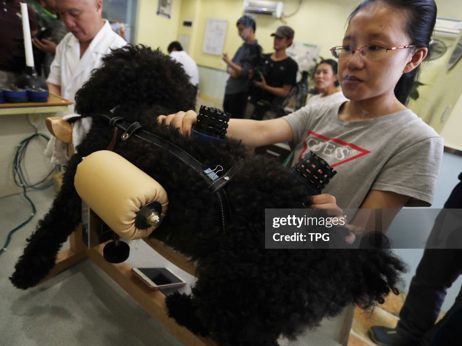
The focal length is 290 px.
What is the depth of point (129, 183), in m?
0.44
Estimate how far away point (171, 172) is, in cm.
48.5
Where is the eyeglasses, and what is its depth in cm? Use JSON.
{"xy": [364, 51], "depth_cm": 45.6}
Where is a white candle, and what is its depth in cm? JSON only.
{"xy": [27, 35], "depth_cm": 84.8}
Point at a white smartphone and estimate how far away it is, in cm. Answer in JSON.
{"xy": [159, 277], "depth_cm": 80.4}
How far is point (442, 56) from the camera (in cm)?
48.6
